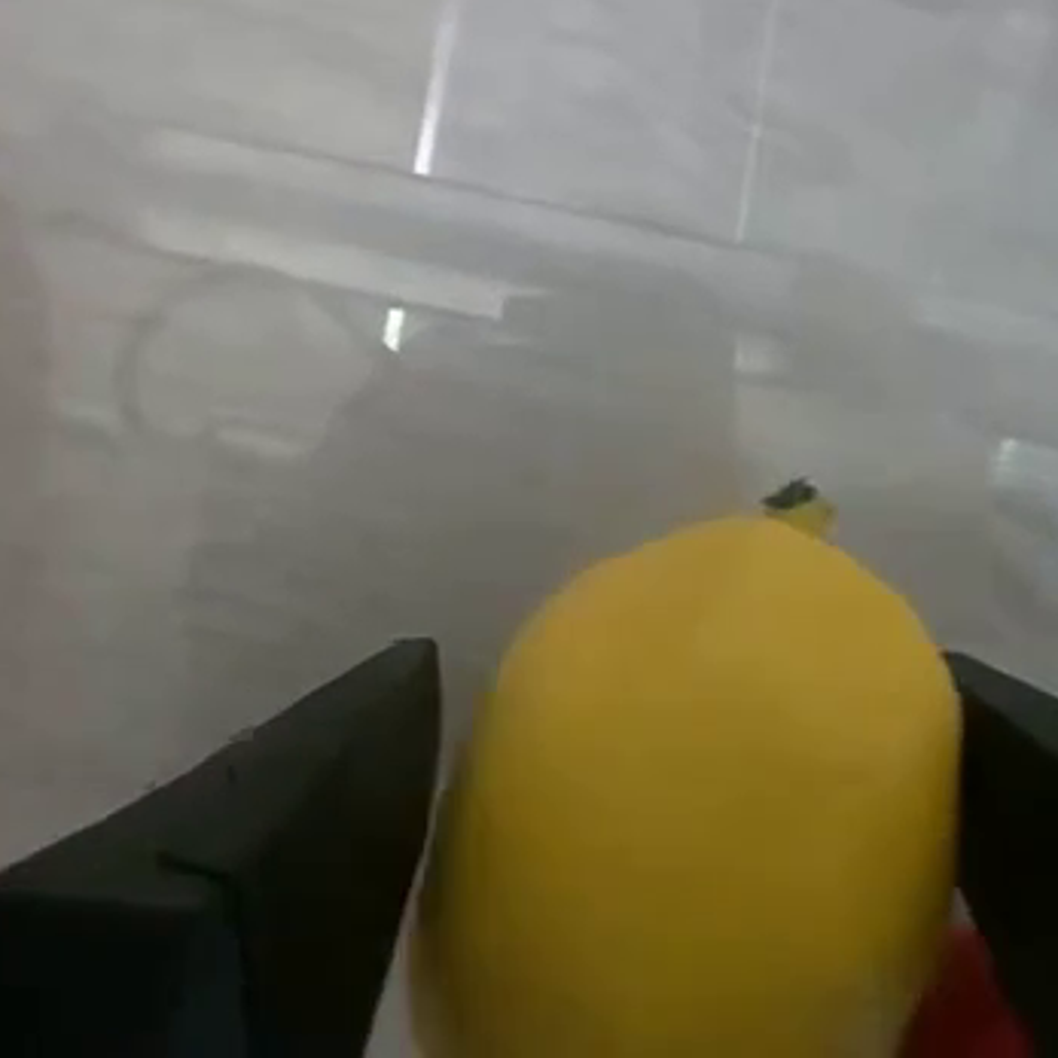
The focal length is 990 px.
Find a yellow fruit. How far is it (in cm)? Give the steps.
Pixel: (711, 760)
Endpoints: (455, 771), (958, 771)
Span in pixels = 958 - 455 = 503 px
True span: about 4.6 cm
Depth = focal length * true span / span in pixels = 990 * 4.6 / 503 = 9.1 cm
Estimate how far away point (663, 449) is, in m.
0.125
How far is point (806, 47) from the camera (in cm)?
12.0
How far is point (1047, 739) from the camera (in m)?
0.083
